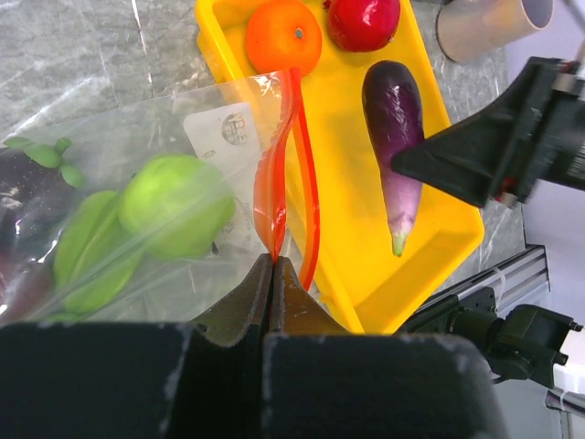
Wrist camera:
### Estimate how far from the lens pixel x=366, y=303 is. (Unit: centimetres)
approx. 44.2 centimetres

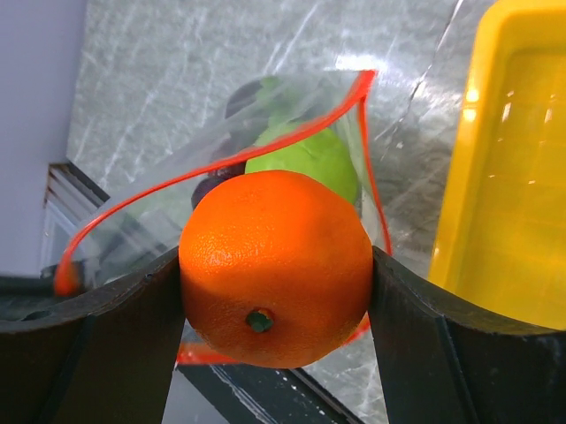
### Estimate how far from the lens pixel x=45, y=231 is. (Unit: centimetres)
approx. 66.4 centimetres

